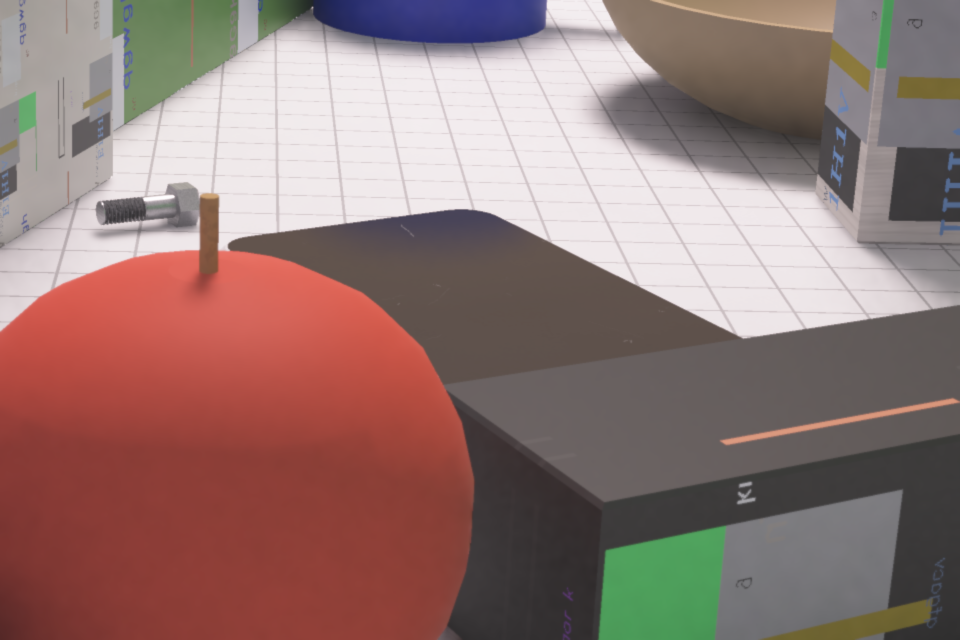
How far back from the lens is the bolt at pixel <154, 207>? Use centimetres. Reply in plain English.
I'd estimate 51.9 centimetres.
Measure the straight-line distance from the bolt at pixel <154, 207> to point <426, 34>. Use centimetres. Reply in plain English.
My estimate is 22.9 centimetres.
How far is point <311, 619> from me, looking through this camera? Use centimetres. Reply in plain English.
About 26.7 centimetres from the camera.
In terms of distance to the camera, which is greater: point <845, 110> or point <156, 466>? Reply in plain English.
I'd go with point <845, 110>.
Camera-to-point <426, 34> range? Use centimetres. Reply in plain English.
Looks like 73.0 centimetres.
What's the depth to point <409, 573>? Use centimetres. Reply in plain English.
The camera is 27.5 centimetres from point <409, 573>.
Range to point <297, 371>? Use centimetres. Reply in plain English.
Roughly 27.0 centimetres.
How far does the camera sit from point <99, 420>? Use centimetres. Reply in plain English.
I'd say 26.4 centimetres.
